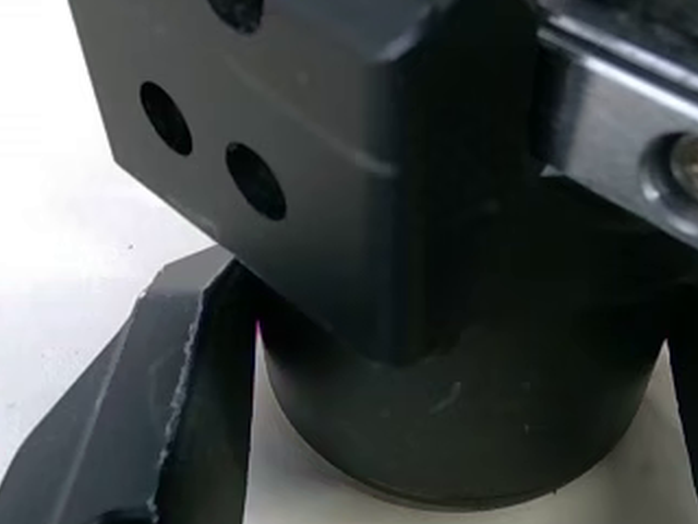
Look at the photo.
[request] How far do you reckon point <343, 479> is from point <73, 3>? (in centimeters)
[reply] 5.8cm
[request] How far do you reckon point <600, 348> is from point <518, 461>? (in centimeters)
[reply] 1.5cm
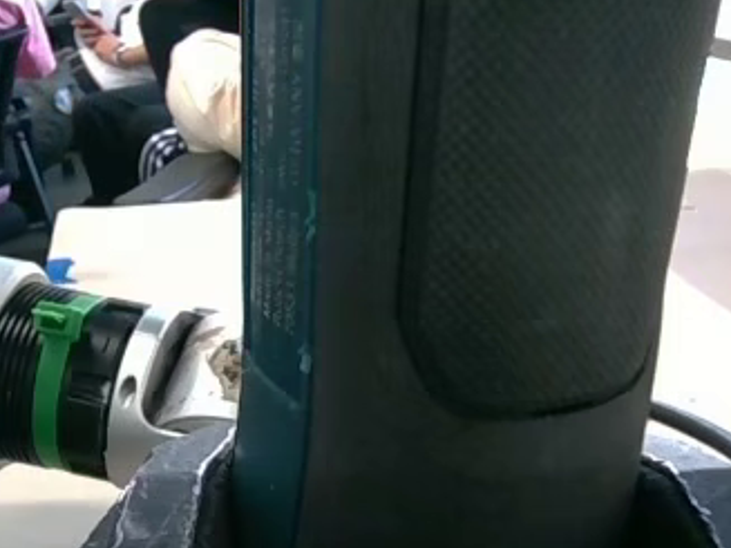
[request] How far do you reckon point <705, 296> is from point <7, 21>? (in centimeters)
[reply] 125.4cm
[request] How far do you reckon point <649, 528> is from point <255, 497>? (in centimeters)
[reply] 3.5cm
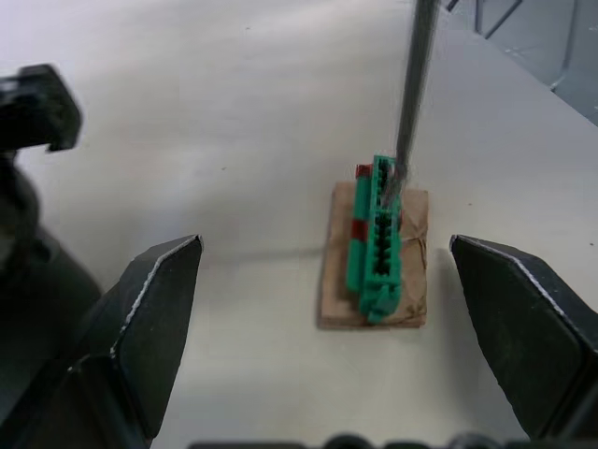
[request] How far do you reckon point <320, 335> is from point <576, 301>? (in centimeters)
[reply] 5.7cm
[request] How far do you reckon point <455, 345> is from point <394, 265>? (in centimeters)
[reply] 2.7cm
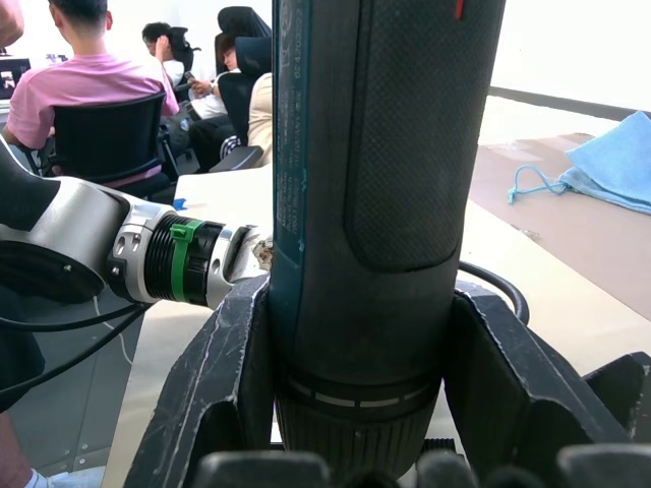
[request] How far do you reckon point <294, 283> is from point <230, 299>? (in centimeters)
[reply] 1.5cm
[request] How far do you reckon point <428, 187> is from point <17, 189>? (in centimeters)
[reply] 25.6cm
